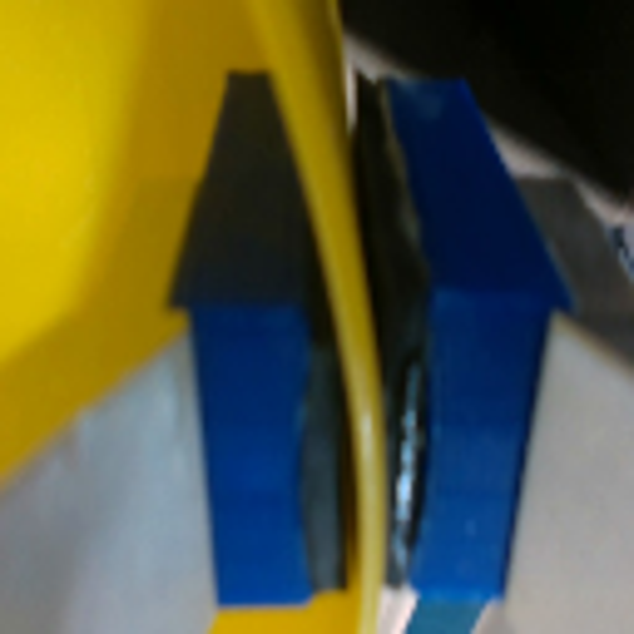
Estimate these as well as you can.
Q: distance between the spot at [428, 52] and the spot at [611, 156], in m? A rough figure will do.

around 0.26 m

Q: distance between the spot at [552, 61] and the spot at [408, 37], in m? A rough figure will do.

around 0.17 m

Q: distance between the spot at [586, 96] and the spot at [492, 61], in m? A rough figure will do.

around 0.12 m

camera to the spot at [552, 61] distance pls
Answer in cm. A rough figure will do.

around 70 cm

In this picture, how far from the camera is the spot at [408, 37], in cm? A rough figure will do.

around 67 cm

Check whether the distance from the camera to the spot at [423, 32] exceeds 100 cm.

no

